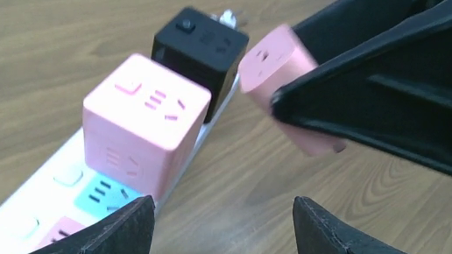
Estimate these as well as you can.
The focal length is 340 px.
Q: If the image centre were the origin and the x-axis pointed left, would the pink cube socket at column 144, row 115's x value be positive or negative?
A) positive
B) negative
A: A
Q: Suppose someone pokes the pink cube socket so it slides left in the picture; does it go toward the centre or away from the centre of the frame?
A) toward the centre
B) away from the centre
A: B
